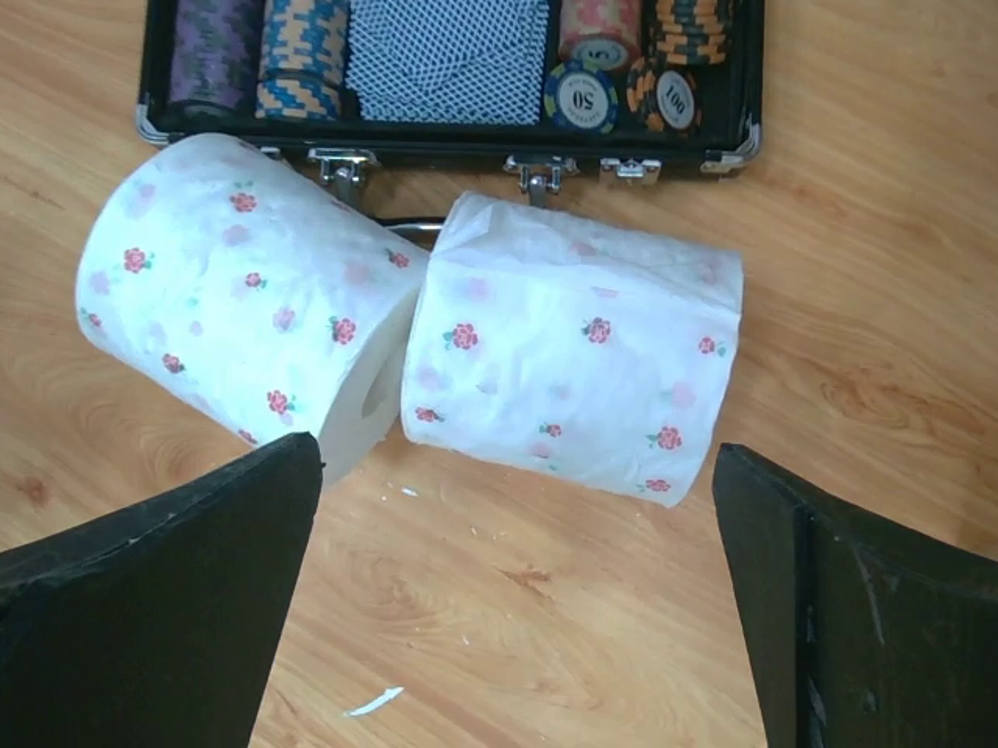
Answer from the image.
Q1. How much is the width of the white dotted paper towel roll located at 573,351?
A1. About 113 millimeters.

